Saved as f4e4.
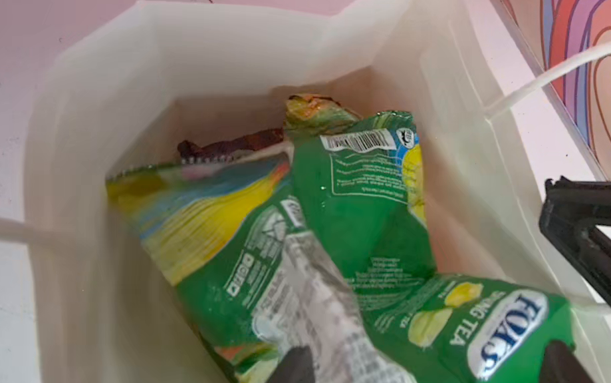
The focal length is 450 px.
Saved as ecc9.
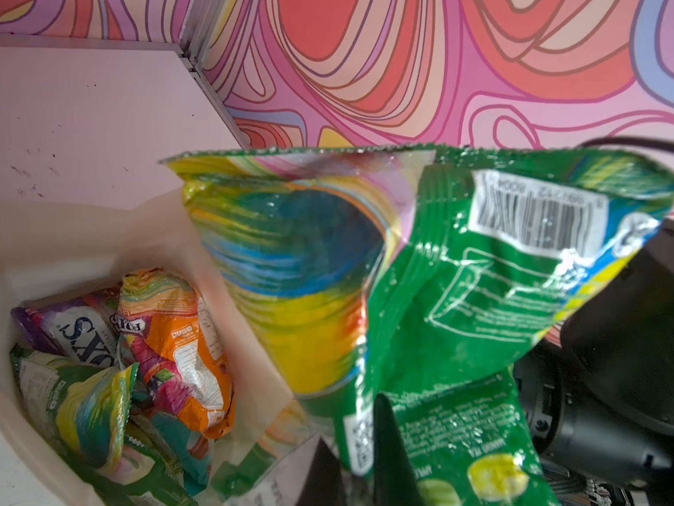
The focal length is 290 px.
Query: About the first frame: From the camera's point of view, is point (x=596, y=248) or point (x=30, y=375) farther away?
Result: point (x=30, y=375)
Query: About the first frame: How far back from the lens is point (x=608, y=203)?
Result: 12.5 cm
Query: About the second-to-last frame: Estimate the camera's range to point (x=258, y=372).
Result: 16.0 cm
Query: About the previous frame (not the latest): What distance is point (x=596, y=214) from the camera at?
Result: 12.9 cm
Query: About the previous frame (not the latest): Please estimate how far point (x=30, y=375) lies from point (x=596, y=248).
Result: 35.6 cm
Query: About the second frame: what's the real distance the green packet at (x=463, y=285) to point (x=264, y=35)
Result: 60.9 cm
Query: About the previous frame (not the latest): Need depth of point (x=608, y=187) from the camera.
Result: 12.9 cm
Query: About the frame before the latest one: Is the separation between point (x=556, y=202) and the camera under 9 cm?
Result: no
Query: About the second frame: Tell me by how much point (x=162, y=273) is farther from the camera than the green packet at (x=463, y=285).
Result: 17.5 cm
